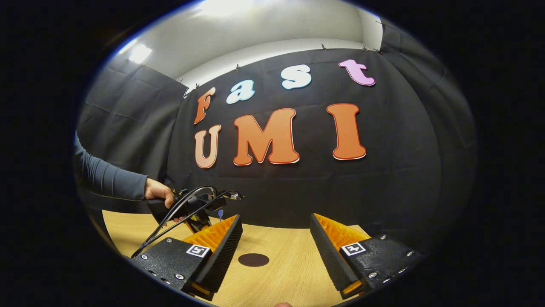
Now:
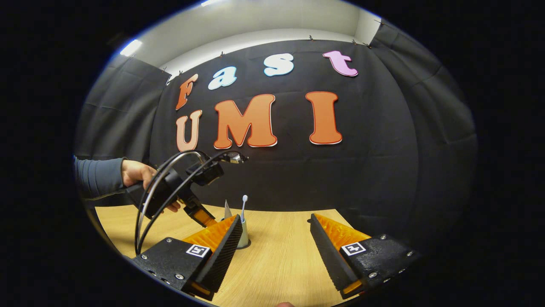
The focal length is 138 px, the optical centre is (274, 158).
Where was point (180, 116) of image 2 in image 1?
[198, 130]
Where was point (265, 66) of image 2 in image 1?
[283, 79]
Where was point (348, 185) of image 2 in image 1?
[372, 200]
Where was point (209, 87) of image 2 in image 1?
[227, 101]
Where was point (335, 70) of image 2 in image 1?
[353, 80]
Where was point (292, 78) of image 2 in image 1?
[311, 91]
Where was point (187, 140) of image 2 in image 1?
[206, 156]
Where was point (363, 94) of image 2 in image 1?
[382, 103]
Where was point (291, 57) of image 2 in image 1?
[307, 68]
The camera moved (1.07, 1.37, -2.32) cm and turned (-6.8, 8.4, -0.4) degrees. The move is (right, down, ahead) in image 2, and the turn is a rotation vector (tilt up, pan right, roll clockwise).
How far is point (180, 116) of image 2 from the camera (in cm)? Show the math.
Same point in image 1: (198, 130)
Lens distortion: too large to triangulate
Depth by eye ≈ 84.4 cm
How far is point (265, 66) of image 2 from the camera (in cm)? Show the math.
Same point in image 1: (283, 79)
Lens distortion: too large to triangulate
Depth by eye ≈ 65.1 cm
